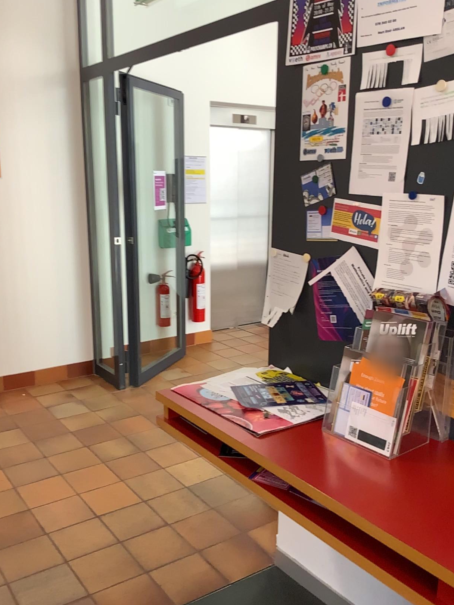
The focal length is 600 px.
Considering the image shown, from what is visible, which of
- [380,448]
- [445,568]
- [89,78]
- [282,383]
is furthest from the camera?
[89,78]

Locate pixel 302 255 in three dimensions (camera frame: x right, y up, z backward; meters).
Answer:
(0.27, 0.17, -2.12)

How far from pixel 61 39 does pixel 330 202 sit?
326 cm

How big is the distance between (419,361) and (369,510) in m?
0.47

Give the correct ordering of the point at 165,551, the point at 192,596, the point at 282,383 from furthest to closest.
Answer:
the point at 165,551 > the point at 192,596 > the point at 282,383

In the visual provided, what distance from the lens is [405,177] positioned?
1.70 m

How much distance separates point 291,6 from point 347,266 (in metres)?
0.89

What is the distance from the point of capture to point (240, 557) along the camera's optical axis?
2547 millimetres

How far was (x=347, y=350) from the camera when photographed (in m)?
1.86

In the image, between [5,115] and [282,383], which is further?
[5,115]

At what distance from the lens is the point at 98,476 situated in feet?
10.6

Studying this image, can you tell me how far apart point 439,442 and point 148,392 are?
316cm

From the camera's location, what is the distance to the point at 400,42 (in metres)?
1.66

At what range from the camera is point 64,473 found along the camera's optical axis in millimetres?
3269

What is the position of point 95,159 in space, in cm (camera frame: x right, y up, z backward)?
(-103, 111, -466)

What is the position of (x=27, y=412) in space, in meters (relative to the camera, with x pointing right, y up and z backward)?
(-1.38, -0.76, -4.11)

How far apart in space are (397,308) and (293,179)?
63cm

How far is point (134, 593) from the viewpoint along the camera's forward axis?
232cm

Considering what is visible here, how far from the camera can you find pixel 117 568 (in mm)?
2468

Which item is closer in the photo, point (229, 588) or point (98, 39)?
point (229, 588)

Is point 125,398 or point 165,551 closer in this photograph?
point 165,551

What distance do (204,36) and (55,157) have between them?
6.28 feet

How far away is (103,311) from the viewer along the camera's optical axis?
16.1 feet
